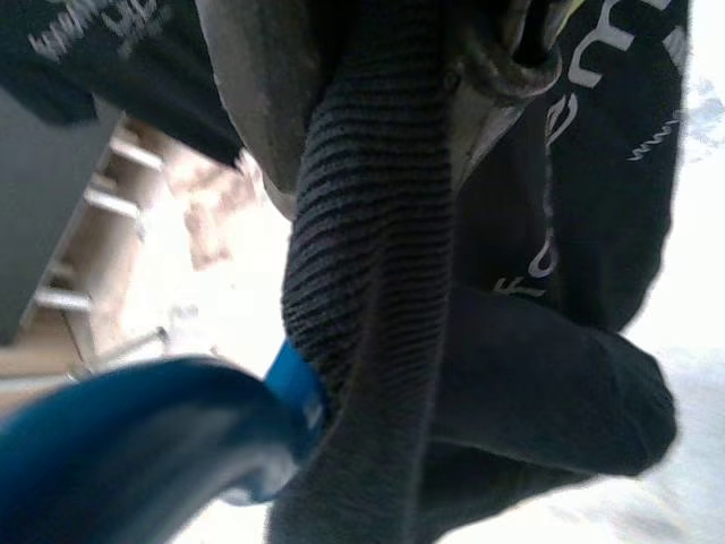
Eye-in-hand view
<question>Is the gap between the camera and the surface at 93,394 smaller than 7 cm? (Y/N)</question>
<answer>Y</answer>
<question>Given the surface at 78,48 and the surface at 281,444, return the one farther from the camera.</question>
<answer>The surface at 78,48 is more distant.</answer>
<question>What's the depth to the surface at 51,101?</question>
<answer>I'd say 72.3 cm.</answer>
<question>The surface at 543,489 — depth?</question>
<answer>15.4 cm.</answer>
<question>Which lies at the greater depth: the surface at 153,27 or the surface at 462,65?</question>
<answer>It would be the surface at 153,27.</answer>
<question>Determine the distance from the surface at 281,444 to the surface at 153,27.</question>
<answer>Roughly 74.3 cm.</answer>
